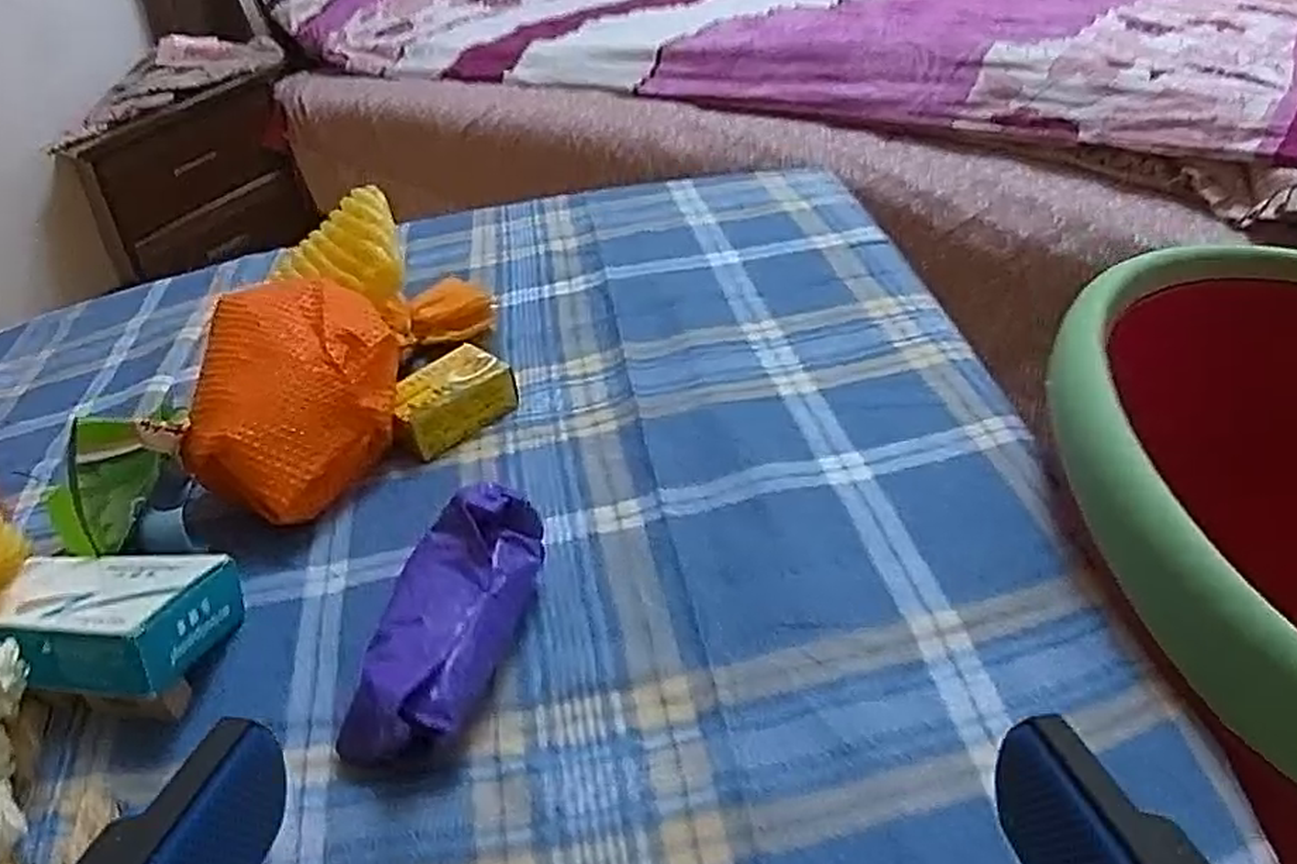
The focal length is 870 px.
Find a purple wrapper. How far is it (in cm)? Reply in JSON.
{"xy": [451, 627], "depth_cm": 18.8}
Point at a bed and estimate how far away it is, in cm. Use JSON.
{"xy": [917, 64], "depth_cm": 74.3}
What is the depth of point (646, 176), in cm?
91.4
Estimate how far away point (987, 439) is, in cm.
24.6
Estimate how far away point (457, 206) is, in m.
1.25
